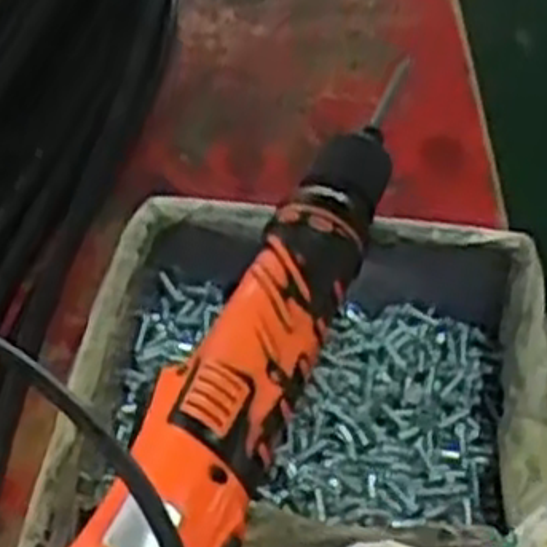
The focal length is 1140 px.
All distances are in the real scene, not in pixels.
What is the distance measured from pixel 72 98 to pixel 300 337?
254 millimetres

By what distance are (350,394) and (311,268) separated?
6.8cm

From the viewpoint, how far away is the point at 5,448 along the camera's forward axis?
0.442 meters

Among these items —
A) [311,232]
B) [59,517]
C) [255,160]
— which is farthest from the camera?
[255,160]

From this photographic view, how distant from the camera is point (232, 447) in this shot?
38.3 cm

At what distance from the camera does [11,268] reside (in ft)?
1.757

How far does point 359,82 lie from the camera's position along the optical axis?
66.4 cm

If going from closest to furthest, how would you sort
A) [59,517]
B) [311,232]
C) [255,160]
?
1. [59,517]
2. [311,232]
3. [255,160]

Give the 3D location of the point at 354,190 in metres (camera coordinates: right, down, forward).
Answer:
(0.032, -0.032, 0.454)

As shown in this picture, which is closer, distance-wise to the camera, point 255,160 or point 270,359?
point 270,359

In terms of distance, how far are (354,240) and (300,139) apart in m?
0.185

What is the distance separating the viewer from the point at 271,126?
2.105 ft

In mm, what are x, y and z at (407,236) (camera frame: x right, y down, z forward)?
(55, -15, 479)

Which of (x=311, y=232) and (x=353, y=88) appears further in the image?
(x=353, y=88)

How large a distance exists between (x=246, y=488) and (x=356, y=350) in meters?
0.126

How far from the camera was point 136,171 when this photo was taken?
0.602 m

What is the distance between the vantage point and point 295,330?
411mm

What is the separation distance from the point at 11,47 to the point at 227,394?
0.282m

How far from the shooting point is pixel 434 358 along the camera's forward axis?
48.6cm

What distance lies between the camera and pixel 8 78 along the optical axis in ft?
1.903

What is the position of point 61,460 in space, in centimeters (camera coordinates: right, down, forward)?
(-7.4, 6.5, 38.9)

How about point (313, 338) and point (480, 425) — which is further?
point (480, 425)
